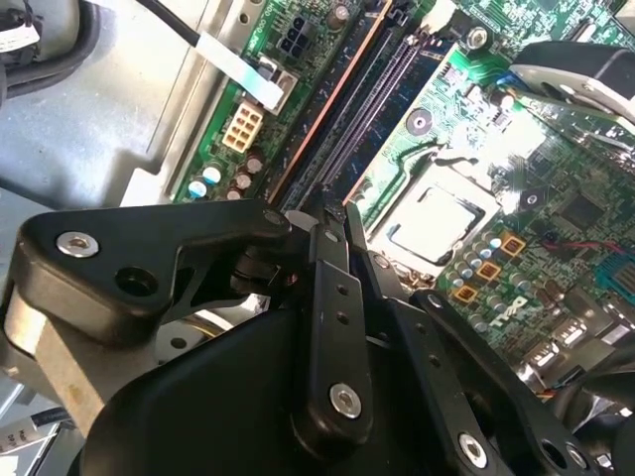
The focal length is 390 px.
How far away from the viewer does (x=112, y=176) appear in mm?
197

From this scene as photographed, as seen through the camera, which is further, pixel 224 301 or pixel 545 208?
pixel 545 208

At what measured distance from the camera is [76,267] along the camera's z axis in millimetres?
66

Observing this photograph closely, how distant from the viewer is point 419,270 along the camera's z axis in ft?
0.697

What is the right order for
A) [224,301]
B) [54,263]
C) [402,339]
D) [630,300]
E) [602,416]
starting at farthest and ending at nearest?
[630,300] > [602,416] > [224,301] > [402,339] > [54,263]

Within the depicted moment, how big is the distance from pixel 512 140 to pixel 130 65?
0.178 meters

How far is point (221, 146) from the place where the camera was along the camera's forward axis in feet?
0.576

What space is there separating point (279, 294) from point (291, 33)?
10.2 cm

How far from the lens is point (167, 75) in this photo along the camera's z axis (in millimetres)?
176

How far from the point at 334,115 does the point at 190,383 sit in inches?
5.06

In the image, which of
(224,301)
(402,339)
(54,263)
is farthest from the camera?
(224,301)

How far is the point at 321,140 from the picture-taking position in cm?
16.9

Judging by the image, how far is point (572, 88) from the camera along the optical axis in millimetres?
121

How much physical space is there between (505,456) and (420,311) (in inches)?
1.42

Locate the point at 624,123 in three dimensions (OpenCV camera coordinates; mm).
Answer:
(86, -32, 108)

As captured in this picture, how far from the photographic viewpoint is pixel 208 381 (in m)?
0.064

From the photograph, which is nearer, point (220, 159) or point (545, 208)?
point (220, 159)

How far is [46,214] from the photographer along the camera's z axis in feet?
0.237

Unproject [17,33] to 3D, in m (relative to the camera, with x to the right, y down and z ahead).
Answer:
(-0.098, -0.067, 0.128)

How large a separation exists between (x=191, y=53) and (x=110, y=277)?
0.138 meters

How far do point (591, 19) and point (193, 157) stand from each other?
0.584 feet

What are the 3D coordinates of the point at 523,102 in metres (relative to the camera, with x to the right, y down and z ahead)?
(0.090, -0.058, 0.169)

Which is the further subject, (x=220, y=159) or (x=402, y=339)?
(x=220, y=159)
